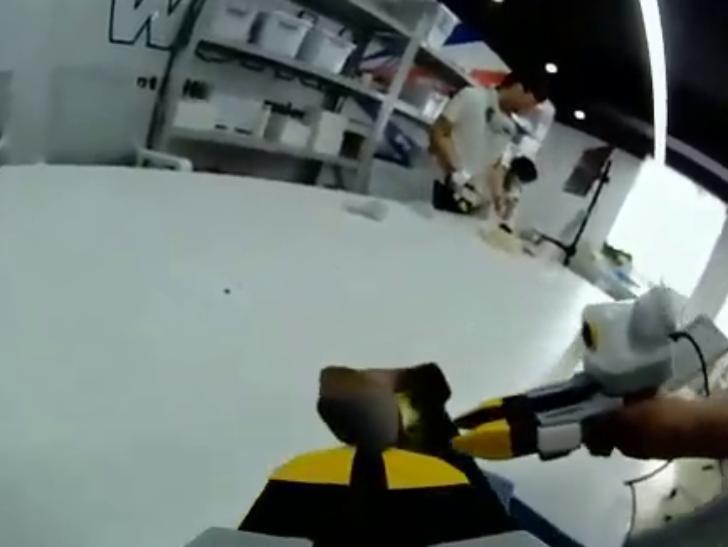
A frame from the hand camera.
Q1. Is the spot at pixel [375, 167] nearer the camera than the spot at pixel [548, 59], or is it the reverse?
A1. spot at pixel [375, 167]

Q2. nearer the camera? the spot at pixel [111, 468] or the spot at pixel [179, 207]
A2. spot at pixel [111, 468]

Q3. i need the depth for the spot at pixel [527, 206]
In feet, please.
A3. 17.0

